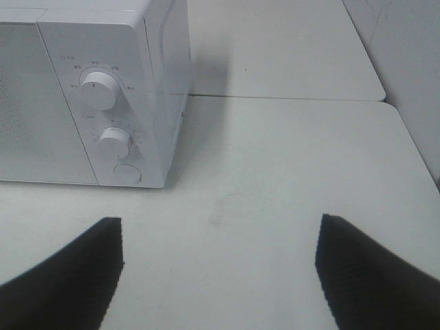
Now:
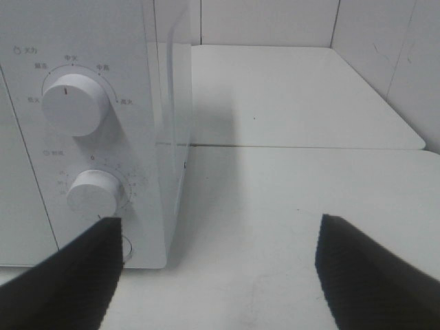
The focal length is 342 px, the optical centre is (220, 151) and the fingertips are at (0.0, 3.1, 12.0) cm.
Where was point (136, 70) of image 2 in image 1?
[135, 69]
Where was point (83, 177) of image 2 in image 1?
[107, 132]
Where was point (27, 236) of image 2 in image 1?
[74, 164]
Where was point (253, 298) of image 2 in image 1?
[219, 208]
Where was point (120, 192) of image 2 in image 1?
[131, 142]
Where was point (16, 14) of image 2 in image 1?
[61, 37]
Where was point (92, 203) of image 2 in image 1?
[113, 148]
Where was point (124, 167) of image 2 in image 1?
[132, 126]
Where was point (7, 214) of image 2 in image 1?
[60, 151]
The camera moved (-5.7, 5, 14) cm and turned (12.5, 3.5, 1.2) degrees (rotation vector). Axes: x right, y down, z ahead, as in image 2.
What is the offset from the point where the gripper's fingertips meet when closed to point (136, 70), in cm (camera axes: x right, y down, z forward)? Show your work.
In image 1: (135, 69)
Lens distortion: small
With the camera's turn undone = (135, 69) rotated by (-12.5, -3.5, -1.2) degrees = (114, 146)
Shift in y = 146 - 70 = 76 px
Pixels from centre = 146 - 151 = -5 px
Depth = (focal length * move down - pixels from centre * move ahead) / shift = (342 * 5 - (-5) * 14) / 76 = (1710 - (-70)) / 76 = 1780 / 76 = 23.4 cm
Right of the camera = (x - centre x) * depth / focal length = (136 - 220) * 23.4 / 342 = -5.7 cm
Down from the camera = (y - centre y) * depth / focal length = (70 - 151) * 23.4 / 342 = -5.5 cm
Offset = (right, down, depth) - fingertips = (-5.7, -5.5, 23.4) - (0.0, 3.1, 12.0) = (-5.7, -8.6, 11.4) cm
Between the fingers? no
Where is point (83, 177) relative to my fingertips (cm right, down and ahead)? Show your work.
In image 1: (107, 132)
Lens distortion: small
With the camera's turn undone = (107, 132) rotated by (-12.5, -3.5, -1.2) degrees = (82, 210)
Shift in y = 210 - 177 = 33 px
Pixels from centre = 210 - 151 = 59 px
Depth = (focal length * move down - pixels from centre * move ahead) / shift = (342 * 5 - 59 * 14) / 33 = (1710 - 826) / 33 = 884 / 33 = 26.8 cm
Right of the camera = (x - centre x) * depth / focal length = (83 - 220) * 26.8 / 342 = -10.7 cm
Down from the camera = (y - centre y) * depth / focal length = (177 - 151) * 26.8 / 342 = 2.0 cm
Offset = (right, down, depth) - fingertips = (-10.7, 2.0, 26.8) - (0.0, 3.1, 12.0) = (-10.7, -1.1, 14.8) cm
Between the fingers? no
